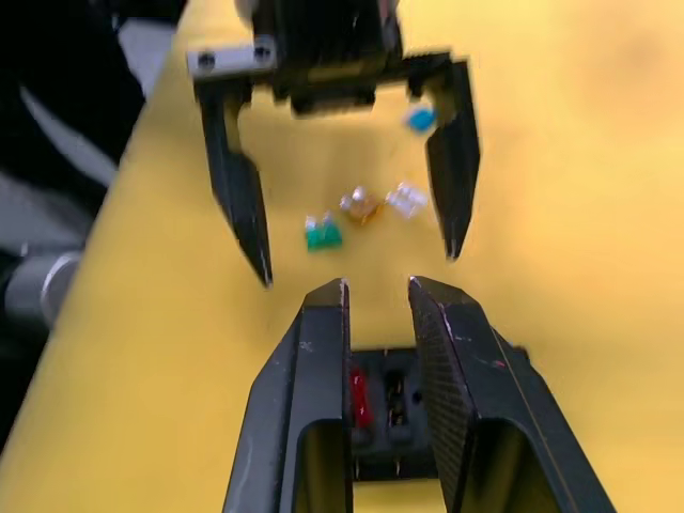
Can you tell me which is farther away, the spot at pixel (422, 325) or the spot at pixel (440, 89)?
The spot at pixel (440, 89) is farther.
I need to know: is the spot at pixel (466, 384) over 4.9 in from the camera? True or false?
False.
Which object, the spot at pixel (440, 62) or the spot at pixel (398, 233), has more distance to the camera?
The spot at pixel (398, 233) is deeper.
At what distance from the camera does the spot at pixel (298, 361) appear?
Maybe 2.6 in.
At what distance from the camera does the spot at pixel (88, 284) appear?
7.7 in.
